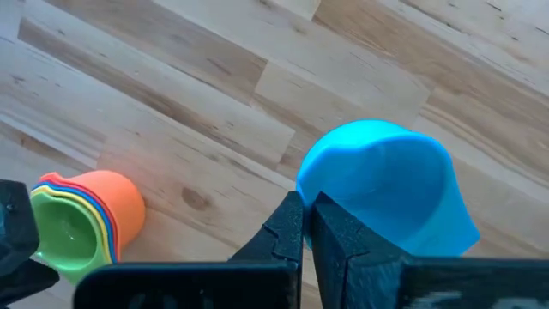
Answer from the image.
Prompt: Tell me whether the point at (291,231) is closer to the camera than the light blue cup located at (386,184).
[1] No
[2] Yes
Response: [2] Yes

